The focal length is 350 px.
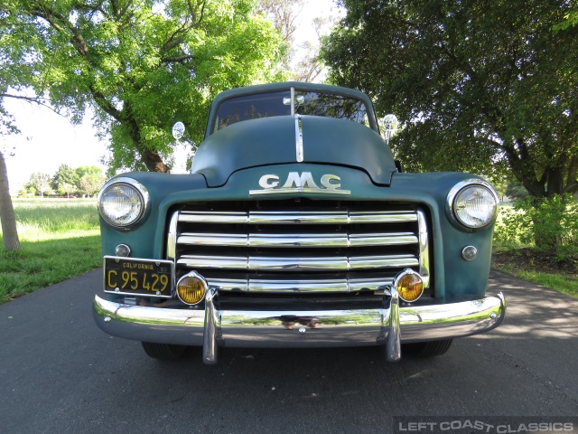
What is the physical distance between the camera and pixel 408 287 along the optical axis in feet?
6.04

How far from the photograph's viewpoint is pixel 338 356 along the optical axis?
2527mm

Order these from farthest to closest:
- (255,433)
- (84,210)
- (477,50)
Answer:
(84,210) > (477,50) > (255,433)

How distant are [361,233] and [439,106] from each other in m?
7.29

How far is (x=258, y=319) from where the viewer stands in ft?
5.45

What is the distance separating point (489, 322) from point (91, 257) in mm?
6751

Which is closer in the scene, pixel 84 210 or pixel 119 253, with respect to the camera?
pixel 119 253

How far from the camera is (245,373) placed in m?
2.29

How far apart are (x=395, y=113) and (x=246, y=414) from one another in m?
8.39

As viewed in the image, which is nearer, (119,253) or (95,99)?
(119,253)

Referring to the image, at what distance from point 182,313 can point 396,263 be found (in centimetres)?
115

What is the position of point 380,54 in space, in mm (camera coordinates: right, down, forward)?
(2248, -3976, 8547)

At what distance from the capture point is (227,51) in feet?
27.7

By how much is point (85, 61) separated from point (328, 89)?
659cm

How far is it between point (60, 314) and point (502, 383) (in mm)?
3963

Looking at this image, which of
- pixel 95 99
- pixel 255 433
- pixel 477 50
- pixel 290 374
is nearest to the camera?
pixel 255 433

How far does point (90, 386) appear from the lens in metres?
2.21

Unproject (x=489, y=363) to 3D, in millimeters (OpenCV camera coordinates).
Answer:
(1425, 1034, 2471)

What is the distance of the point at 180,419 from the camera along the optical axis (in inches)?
72.8

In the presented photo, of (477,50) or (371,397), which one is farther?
(477,50)

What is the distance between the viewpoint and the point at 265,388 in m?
2.12

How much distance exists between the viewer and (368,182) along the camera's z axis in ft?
6.75

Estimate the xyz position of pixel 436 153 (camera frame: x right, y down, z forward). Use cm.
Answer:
(335, -144, 790)
